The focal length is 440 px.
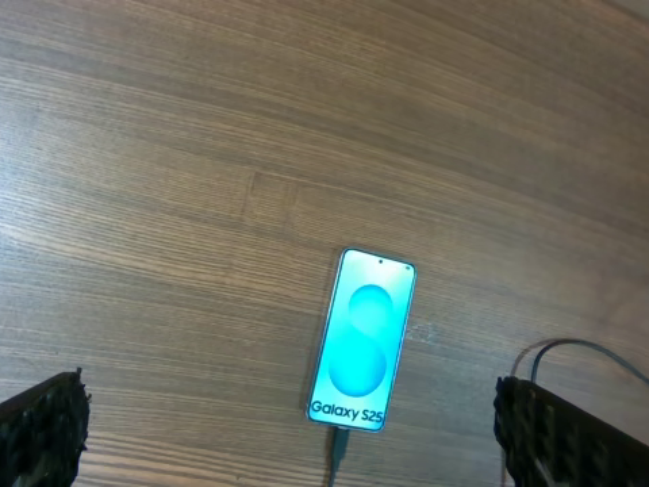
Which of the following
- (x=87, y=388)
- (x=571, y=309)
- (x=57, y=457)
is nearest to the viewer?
(x=57, y=457)

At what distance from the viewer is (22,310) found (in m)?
0.301

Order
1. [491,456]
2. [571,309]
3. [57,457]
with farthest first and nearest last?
[571,309], [491,456], [57,457]

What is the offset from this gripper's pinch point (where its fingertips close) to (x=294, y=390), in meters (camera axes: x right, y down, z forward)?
(-0.019, 0.087, 0.265)

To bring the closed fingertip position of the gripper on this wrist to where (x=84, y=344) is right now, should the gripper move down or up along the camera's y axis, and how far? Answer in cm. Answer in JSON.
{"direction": "down", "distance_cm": 4.1}

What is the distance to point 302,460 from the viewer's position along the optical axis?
0.359 m

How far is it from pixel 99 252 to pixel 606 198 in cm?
49.4

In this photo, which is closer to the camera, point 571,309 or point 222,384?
point 222,384

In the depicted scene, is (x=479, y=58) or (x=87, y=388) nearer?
(x=87, y=388)

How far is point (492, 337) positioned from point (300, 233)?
0.211m

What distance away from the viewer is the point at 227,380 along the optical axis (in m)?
0.344

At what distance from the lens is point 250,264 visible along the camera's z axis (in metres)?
0.355

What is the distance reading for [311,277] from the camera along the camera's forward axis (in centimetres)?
37.0

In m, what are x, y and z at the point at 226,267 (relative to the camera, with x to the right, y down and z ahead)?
(-0.079, 0.019, 0.349)

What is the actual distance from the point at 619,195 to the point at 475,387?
0.263m

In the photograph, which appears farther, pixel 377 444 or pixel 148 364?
pixel 377 444

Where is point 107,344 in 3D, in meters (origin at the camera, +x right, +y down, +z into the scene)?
(-0.163, 0.075, 0.318)

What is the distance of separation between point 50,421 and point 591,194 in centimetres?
51.8

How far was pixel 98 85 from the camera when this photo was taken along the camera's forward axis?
0.325 m

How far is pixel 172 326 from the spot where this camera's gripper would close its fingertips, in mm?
265

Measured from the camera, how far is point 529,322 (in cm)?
43.6

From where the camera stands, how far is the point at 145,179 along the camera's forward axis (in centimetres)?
33.3

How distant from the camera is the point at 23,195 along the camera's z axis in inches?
12.02

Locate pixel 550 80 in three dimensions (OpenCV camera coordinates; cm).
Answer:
(23.2, -16.8, 46.1)

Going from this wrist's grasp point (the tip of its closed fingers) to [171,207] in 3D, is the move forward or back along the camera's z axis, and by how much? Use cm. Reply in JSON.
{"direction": "forward", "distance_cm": 24.3}

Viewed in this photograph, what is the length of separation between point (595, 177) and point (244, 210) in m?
0.371

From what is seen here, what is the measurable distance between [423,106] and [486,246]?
14.5cm
